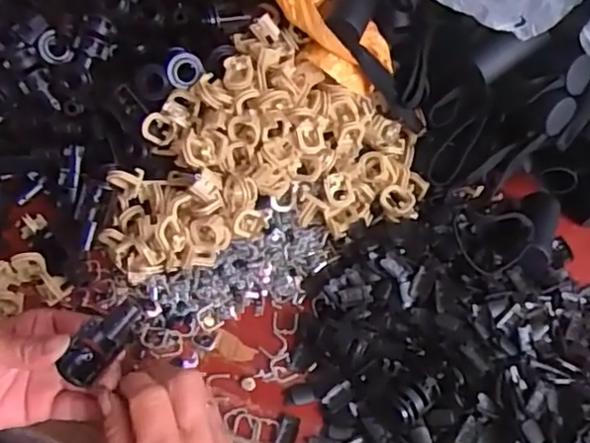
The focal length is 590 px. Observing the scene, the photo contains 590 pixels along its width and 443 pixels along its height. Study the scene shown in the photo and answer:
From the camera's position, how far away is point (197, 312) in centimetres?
44.1

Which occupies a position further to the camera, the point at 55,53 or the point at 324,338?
the point at 55,53

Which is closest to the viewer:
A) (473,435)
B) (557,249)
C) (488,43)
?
(473,435)

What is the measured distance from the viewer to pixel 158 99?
17.88 inches

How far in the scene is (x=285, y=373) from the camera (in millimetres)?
432

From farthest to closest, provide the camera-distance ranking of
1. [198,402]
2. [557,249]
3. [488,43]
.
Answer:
1. [557,249]
2. [488,43]
3. [198,402]

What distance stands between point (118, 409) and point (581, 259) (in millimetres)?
384

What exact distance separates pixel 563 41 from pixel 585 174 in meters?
0.109

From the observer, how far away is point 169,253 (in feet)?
1.433

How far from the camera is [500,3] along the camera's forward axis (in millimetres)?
403

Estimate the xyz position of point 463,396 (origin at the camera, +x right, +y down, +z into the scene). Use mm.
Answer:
(115, 119, 403)

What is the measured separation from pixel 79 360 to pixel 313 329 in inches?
6.45

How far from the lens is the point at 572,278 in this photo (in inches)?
19.02

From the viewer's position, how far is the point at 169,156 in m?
0.471

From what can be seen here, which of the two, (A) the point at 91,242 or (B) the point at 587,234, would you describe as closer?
(A) the point at 91,242

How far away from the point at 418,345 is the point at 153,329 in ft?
0.637

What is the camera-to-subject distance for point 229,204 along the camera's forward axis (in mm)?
445

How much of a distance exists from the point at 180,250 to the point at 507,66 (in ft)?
0.923

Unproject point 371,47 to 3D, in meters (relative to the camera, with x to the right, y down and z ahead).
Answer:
(0.062, -0.140, 0.476)

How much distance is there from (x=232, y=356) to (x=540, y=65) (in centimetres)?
31.8

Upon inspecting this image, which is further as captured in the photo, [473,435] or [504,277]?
[504,277]

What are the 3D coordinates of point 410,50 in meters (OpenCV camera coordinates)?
(0.099, -0.147, 0.506)

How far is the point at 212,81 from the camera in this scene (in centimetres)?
45.9
